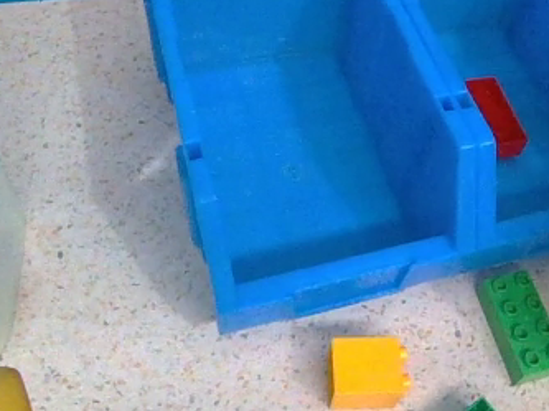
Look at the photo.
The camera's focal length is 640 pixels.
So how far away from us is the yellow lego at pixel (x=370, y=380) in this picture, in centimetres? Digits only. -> 35
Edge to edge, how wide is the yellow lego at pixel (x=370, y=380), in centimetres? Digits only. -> 4
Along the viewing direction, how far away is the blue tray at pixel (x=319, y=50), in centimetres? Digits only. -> 52
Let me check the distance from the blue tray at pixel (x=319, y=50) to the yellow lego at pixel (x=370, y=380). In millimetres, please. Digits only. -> 271
